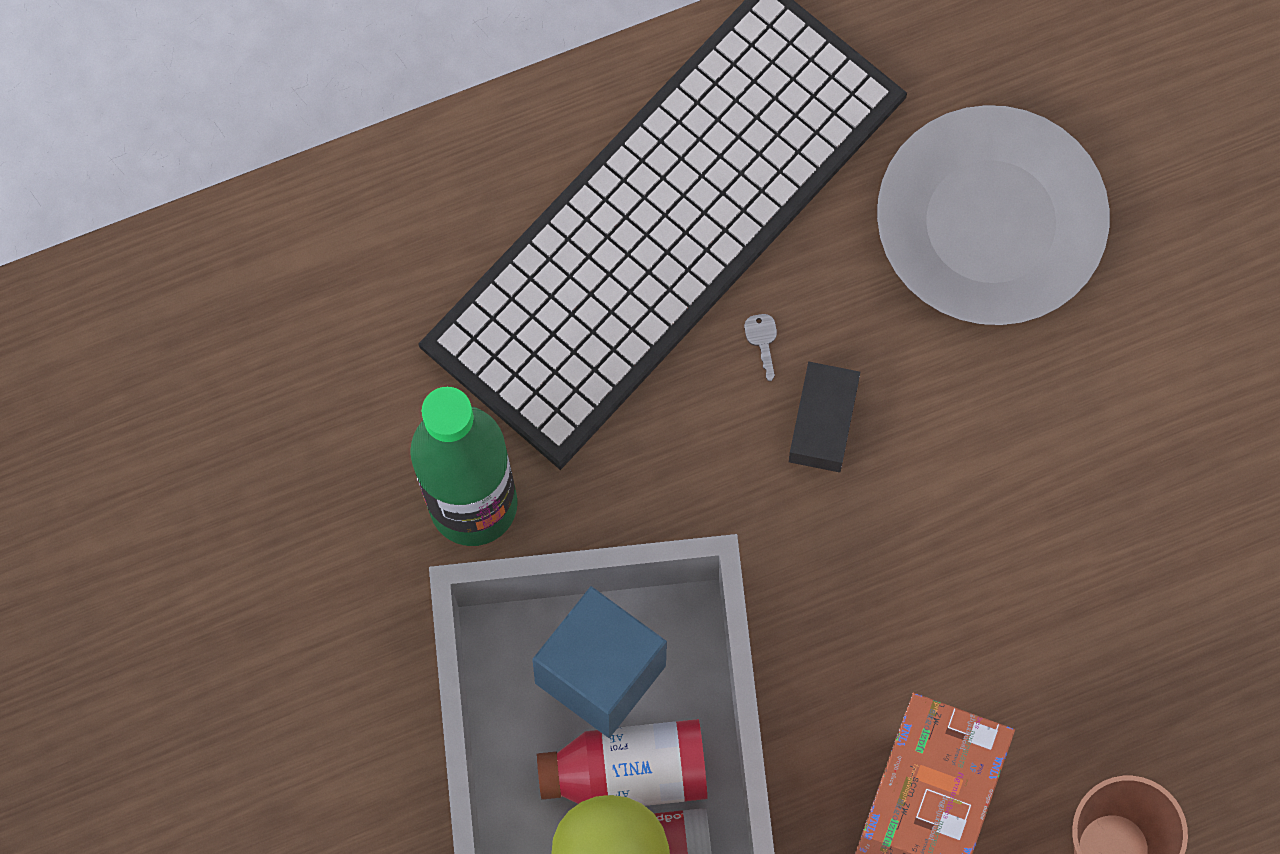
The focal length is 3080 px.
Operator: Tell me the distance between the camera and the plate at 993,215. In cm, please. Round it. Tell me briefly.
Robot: The scene depth at the plate at 993,215 is 212 centimetres.
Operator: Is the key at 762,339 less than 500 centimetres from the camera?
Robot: yes
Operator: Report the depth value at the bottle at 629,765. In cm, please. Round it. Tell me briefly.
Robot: The bottle at 629,765 is at a depth of 197 centimetres.
